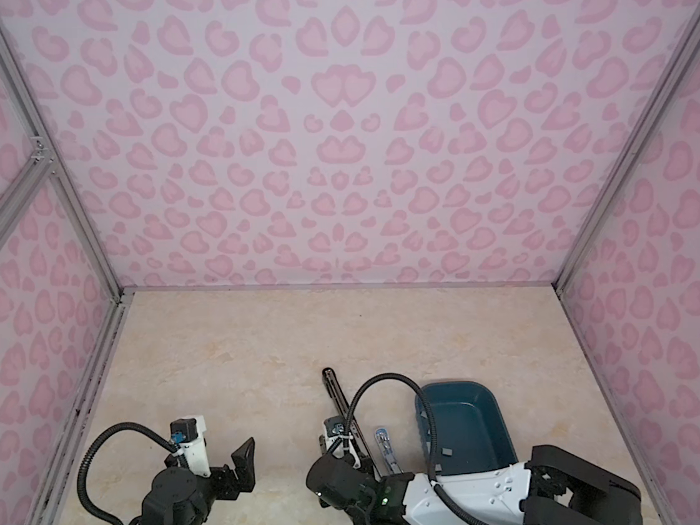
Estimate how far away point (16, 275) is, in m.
0.891
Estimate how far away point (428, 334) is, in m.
1.136
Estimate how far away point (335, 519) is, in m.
0.862
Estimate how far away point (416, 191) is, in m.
1.064
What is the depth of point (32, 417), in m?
0.929
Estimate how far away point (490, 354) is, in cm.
109.8
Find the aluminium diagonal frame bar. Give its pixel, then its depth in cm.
(7, 209), 81.5 cm
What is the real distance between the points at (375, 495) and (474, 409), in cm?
41.4
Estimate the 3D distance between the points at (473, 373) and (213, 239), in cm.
69.7
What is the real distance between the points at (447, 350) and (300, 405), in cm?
37.6
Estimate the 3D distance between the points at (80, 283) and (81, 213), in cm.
16.7
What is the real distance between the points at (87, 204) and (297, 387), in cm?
64.1
